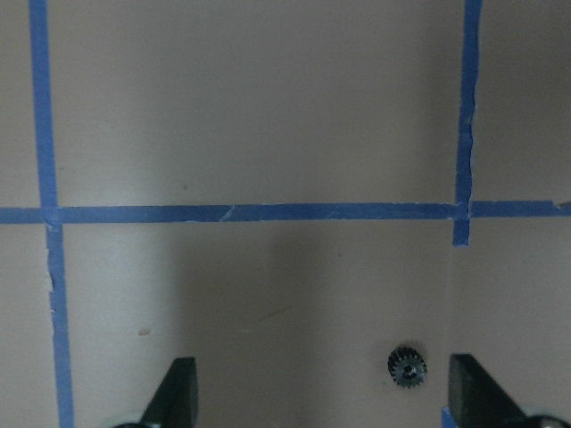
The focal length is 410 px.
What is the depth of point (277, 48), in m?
0.23
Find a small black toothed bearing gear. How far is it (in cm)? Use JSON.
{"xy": [407, 366], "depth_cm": 25.5}
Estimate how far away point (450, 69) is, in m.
0.24
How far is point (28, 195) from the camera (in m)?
0.24
